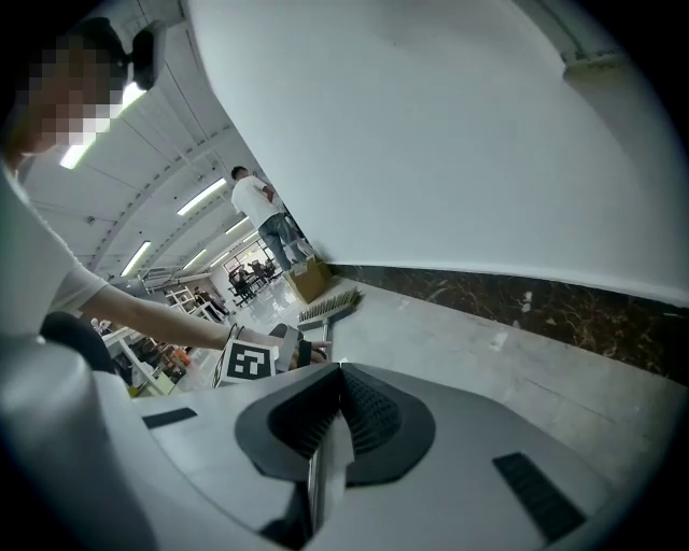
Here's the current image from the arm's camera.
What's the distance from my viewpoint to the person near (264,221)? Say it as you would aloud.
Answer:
One hundred seventy-six centimetres.
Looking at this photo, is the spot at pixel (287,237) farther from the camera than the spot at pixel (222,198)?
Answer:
No.
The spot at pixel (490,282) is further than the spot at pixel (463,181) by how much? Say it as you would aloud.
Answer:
Three centimetres.
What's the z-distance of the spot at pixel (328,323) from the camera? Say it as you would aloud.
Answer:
Fifty-seven centimetres.
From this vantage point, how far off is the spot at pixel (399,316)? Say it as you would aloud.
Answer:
Forty-two centimetres.
